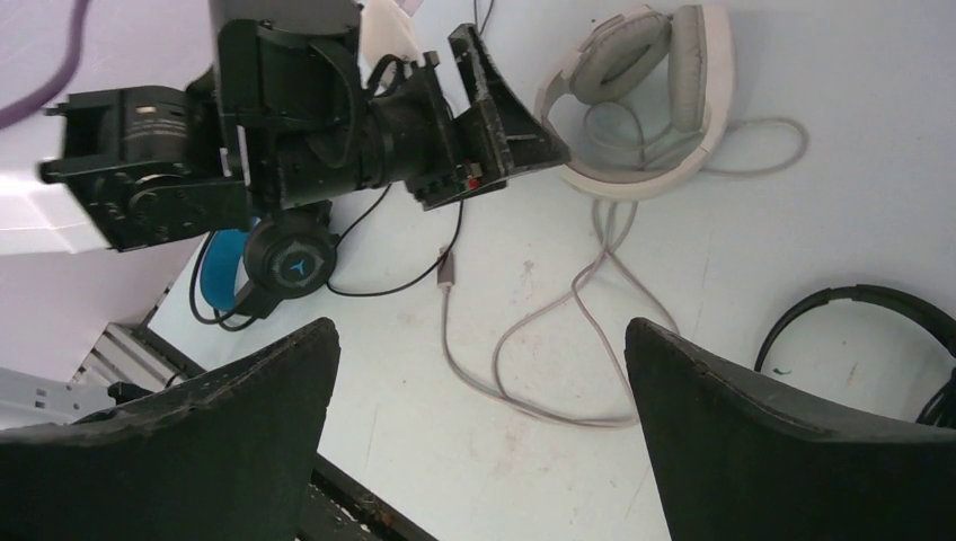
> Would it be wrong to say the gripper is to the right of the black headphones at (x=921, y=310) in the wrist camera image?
yes
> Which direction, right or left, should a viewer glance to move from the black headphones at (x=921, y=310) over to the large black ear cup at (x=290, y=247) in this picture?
left
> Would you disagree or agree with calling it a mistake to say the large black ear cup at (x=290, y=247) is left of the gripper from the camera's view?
disagree
